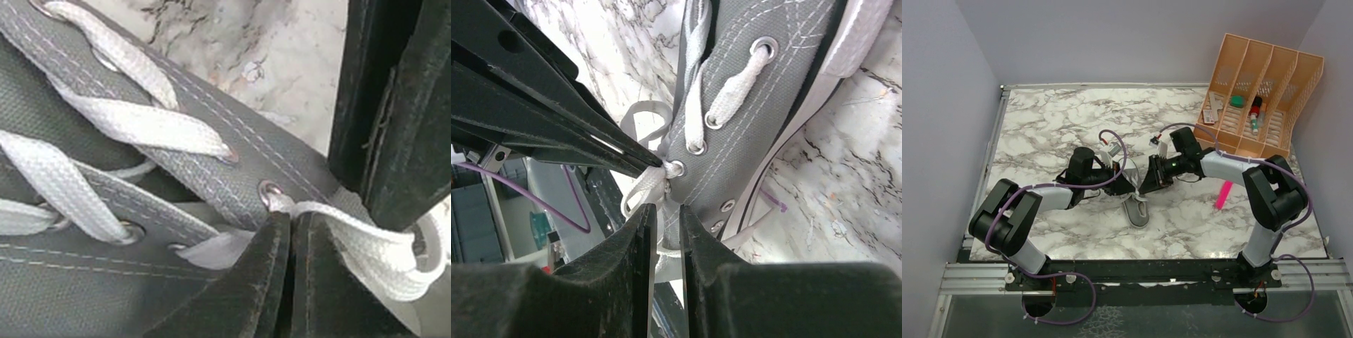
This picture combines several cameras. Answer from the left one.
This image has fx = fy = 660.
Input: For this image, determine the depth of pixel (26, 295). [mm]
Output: 152 millimetres
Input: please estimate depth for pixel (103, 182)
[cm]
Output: 14.4 centimetres
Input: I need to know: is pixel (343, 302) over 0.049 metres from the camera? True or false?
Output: True
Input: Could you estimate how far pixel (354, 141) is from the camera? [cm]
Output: 15.2 centimetres
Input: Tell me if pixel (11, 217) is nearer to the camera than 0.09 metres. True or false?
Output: False
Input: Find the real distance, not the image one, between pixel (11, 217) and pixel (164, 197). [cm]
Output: 3.1 centimetres
